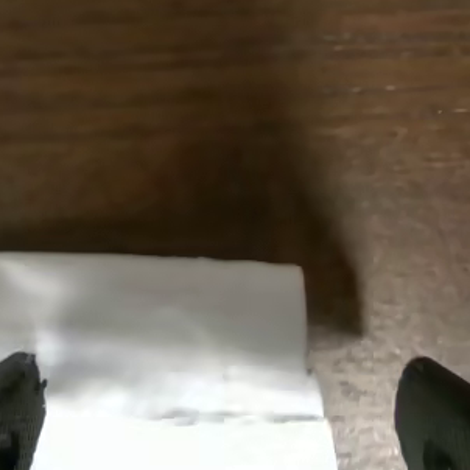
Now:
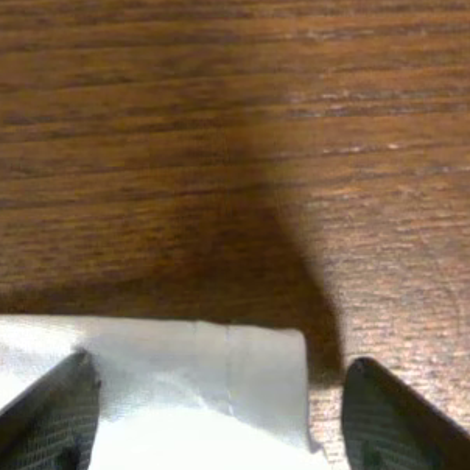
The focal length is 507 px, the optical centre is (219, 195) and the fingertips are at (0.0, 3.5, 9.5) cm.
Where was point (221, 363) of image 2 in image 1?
[221, 301]
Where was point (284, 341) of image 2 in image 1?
[283, 277]
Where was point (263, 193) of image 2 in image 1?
[265, 132]
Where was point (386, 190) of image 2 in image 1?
[383, 131]
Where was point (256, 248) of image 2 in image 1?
[258, 185]
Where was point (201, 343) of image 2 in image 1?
[202, 281]
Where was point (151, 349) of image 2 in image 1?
[152, 288]
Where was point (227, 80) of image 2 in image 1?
[232, 21]
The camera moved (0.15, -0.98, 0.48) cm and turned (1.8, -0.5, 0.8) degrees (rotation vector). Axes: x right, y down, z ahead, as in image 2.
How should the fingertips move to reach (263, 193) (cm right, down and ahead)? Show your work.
Same point in image 1: (265, 132)
Lens distortion: small
With the camera's turn undone = (265, 132) rotated by (-1.8, 0.5, -0.8) degrees = (269, 147)
Shift in y = 147 − 193 = -46 px
Pixels from centre = 147 − 195 = -48 px
Depth = (focal length × move down − pixels from centre × move ahead) / shift = (507 × (-0.98) − (-48) × 0.48) / (-46) = (-496.86 − (-23.04)) / (-46) = -473.82 / (-46) = 10.3 cm
Right of the camera = (x − centre x) × depth / focal length = (263 − 219) × 10.3 / 507 = 0.9 cm
Down from the camera = (y − centre y) × depth / focal length = (193 − 195) × 10.3 / 507 = 0.0 cm
From the fingertips = (right, down, depth) − fingertips = (0.9, 0.0, 10.3) − (0.0, 3.5, 9.5) = (0.9, -3.5, 0.8) cm
Between the fingers? no
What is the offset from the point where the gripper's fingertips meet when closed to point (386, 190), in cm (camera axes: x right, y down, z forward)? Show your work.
Same point in image 1: (383, 131)
Lens distortion: small
With the camera's turn undone = (383, 131) rotated by (-1.8, 0.5, -0.8) degrees = (387, 145)
Shift in y = 145 − 190 = -45 px
Pixels from centre = 145 − 195 = -50 px
Depth = (focal length × move down − pixels from centre × move ahead) / shift = (507 × (-0.98) − (-50) × 0.48) / (-45) = (-496.86 − (-24)) / (-45) = -472.86 / (-45) = 10.5 cm
Right of the camera = (x − centre x) × depth / focal length = (386 − 219) × 10.5 / 507 = 3.5 cm
Down from the camera = (y − centre y) × depth / focal length = (190 − 195) × 10.5 / 507 = -0.1 cm
From the fingertips = (right, down, depth) − fingertips = (3.5, -0.1, 10.5) − (0.0, 3.5, 9.5) = (3.5, -3.6, 1.0) cm
Between the fingers? no
